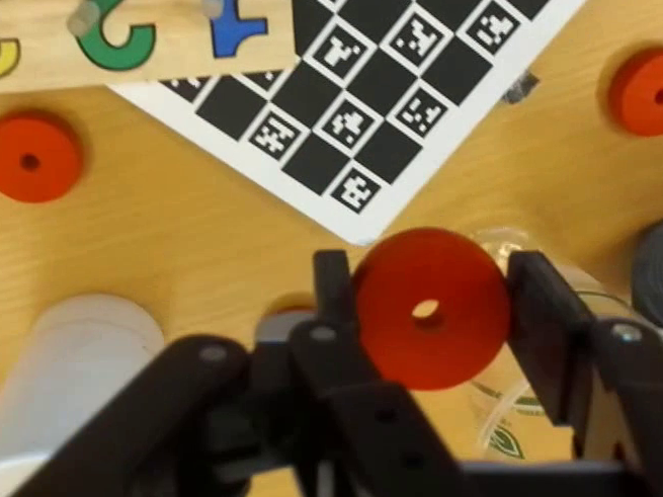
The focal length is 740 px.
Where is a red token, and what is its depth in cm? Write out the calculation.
Pixel: (433, 354)
Edge pixels: (425, 228), (442, 390)
Span in the image = √((442 − 425)² + (390 − 228)²) = 163 px
Physical span ≈ 3.7 cm
Depth = focal length × physical span ÷ span in the image = 740 × 3.7 ÷ 163 = 16.8 cm
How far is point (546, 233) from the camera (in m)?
0.338
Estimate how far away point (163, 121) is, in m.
0.276
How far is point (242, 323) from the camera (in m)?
0.338
